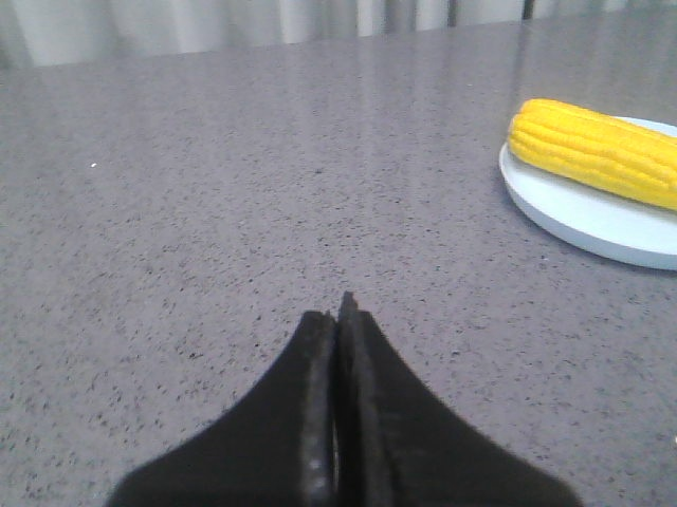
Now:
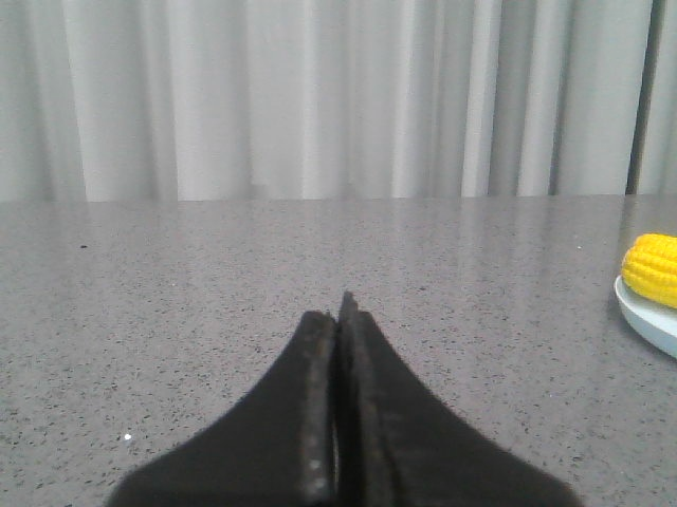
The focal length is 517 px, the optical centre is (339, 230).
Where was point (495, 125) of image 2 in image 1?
out of view
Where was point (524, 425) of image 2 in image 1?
[410, 324]
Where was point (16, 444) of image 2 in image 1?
out of view
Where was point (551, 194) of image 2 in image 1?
[450, 26]
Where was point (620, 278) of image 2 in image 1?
[506, 146]
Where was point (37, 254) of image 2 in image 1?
out of view
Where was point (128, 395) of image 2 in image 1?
[13, 349]
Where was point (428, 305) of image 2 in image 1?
[324, 193]
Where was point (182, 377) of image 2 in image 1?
[70, 318]
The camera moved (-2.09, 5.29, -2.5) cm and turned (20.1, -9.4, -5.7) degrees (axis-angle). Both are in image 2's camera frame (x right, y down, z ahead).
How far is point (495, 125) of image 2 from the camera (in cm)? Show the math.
Match in image 1: out of view, so can't triangulate
Estimated depth ≈ 75.6 cm
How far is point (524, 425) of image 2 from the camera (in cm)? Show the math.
Match in image 1: (410, 324)
Lens distortion: small
Corrected for the turn = (410, 324) rotated by (-20.1, 9.4, 5.7) degrees = (495, 555)
Shift in y = 555 − 425 = 130 px
Pixels from centre = 555 − 230 = 325 px
Depth = (focal length × move down − pixels from centre × move ahead) ÷ shift = (517 × 5.29 − 325 × (-2.5)) ÷ 130 = (2734.93 − (-812.5)) ÷ 130 = 3547.43 ÷ 130 = 27.3 cm
